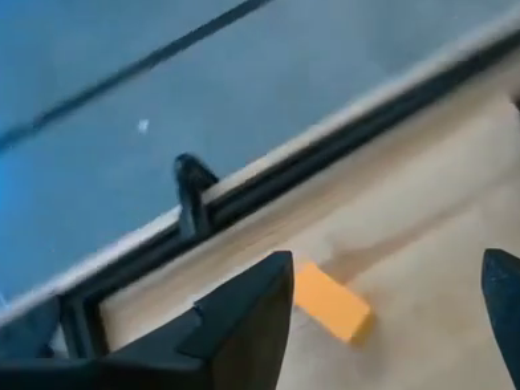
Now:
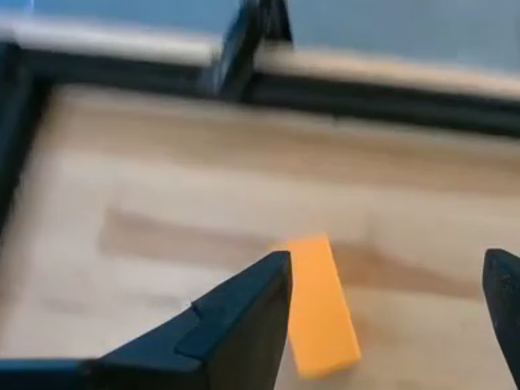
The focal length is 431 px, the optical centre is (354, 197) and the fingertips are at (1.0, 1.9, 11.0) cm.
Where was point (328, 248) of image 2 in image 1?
[319, 271]
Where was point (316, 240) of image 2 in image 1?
[306, 267]
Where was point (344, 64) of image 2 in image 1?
[257, 164]
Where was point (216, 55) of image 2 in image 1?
[180, 211]
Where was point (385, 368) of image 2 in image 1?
[396, 310]
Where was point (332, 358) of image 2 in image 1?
[355, 321]
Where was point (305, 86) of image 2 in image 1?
[243, 193]
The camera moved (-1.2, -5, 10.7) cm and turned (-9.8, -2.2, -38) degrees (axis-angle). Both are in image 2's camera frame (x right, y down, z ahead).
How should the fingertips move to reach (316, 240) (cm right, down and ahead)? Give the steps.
Match in image 1: (306, 267)
Lens distortion: small
Corrected for the turn = (306, 267) rotated by (9.8, 2.2, 38) degrees = (313, 159)
Parallax in y = 159 - 240 = -81 px
Pixels from centre = 159 - 197 = -38 px
Depth = (focal length * move down - pixels from centre * move ahead) / parallax = (431 * (-5) - (-38) * 10.7) / (-81) = (-2155 - (-406.6)) / (-81) = -1748.4 / (-81) = 21.6 cm
Right of the camera = (x - centre x) * depth / focal length = (316 - 354) * 21.6 / 431 = -1.9 cm
Down from the camera = (y - centre y) * depth / focal length = (240 - 197) * 21.6 / 431 = 2.2 cm
Offset = (right, down, depth) - fingertips = (-1.9, 2.2, 21.6) - (1.0, 1.9, 11.0) = (-2.9, 0.3, 10.6) cm
Is that point where the fingertips would close? no
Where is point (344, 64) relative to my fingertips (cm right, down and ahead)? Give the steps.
Match in image 1: (257, 164)
Lens distortion: small, but the parallax is too slight for a reliable depth
Estimated depth ~ 25.3 cm
Right of the camera = (x - centre x) * depth / focal length = (344 - 354) * 25.3 / 431 = -0.6 cm
Down from the camera = (y - centre y) * depth / focal length = (64 - 197) * 25.3 / 431 = -7.8 cm
Offset = (right, down, depth) - fingertips = (-0.6, -7.8, 25.3) - (1.0, 1.9, 11.0) = (-1.6, -9.7, 14.3) cm
Is that point where the fingertips would close? no
